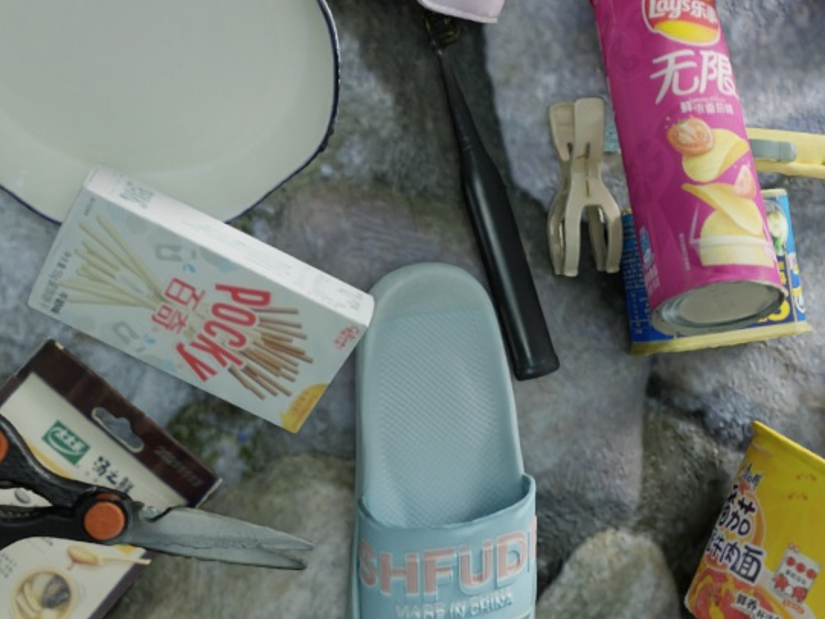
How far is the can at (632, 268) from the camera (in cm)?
79.6
